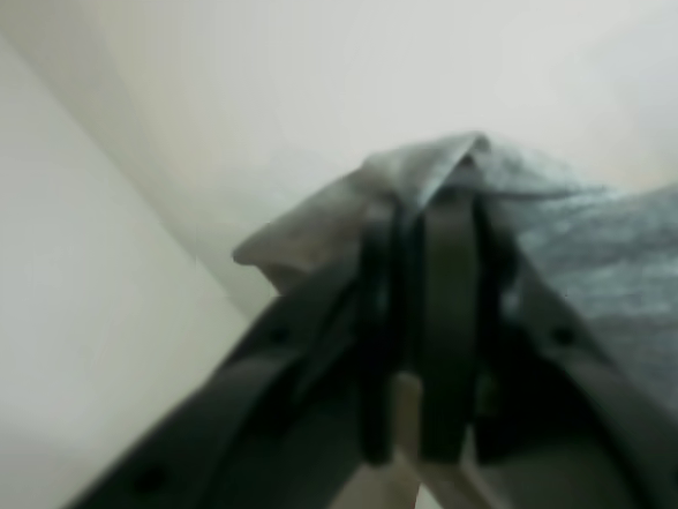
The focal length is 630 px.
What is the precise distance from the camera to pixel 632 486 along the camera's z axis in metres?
0.058

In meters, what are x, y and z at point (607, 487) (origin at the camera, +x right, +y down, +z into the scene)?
(0.029, 0.025, 0.063)

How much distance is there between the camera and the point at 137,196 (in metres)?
0.704

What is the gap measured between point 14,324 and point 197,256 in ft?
0.689

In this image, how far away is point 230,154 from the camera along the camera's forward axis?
638 mm

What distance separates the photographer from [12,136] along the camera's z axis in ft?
2.017

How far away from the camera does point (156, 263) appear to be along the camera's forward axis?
702mm

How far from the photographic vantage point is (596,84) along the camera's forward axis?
484 mm

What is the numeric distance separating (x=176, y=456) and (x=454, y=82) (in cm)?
49.7

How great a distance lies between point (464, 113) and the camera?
535 mm

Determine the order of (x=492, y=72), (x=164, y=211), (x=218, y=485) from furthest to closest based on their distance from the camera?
(x=164, y=211) > (x=492, y=72) > (x=218, y=485)

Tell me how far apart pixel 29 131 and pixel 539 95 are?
0.465 meters

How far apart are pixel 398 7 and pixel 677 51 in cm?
21.9

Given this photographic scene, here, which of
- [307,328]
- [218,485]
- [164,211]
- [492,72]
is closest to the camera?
[218,485]

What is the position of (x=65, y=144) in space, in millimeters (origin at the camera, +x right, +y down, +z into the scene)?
(-259, -105, 653)

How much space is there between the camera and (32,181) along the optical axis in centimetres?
61.9

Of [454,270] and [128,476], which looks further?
[454,270]

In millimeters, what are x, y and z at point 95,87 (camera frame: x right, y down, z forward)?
(-226, -158, 639)

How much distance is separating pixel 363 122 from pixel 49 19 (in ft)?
0.971

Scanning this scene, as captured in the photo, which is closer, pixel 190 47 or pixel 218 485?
pixel 218 485

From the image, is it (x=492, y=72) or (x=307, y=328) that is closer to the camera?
(x=307, y=328)

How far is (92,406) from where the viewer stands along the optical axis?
1.987ft

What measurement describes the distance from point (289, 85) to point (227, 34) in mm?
66
